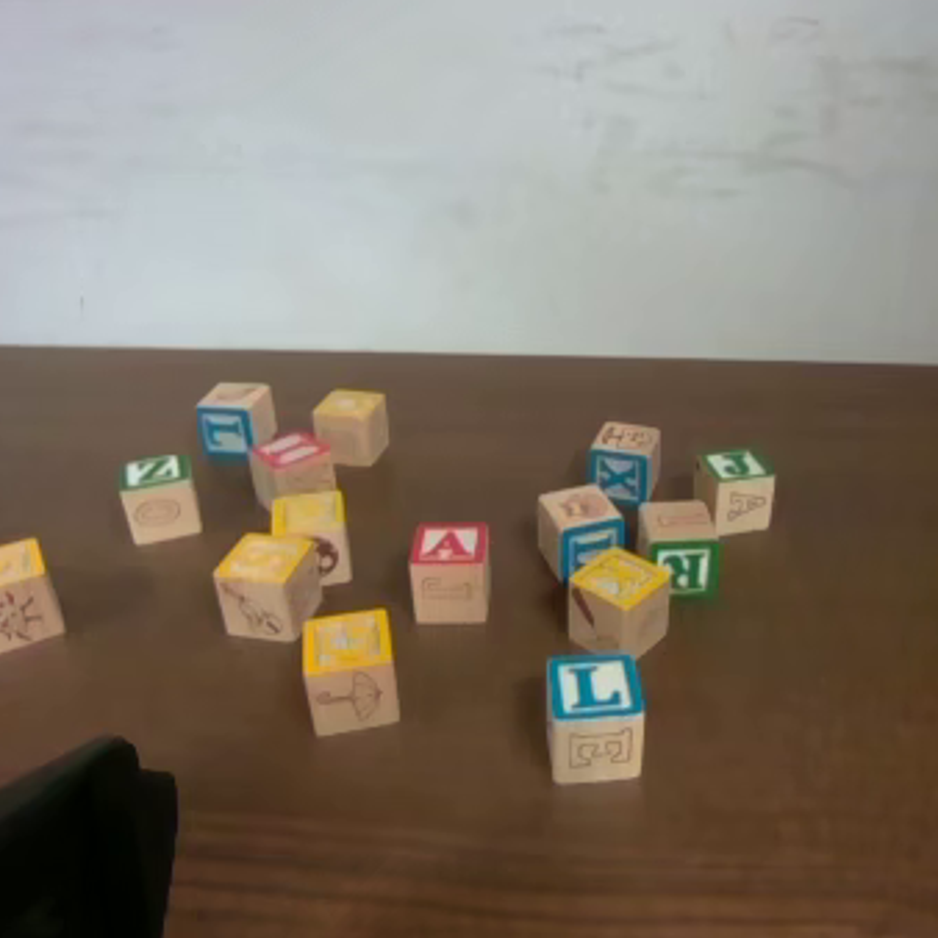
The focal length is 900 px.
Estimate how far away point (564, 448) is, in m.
0.518
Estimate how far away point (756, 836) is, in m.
0.288
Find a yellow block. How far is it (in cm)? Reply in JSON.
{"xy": [348, 642], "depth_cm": 32.2}
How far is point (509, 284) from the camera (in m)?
0.615
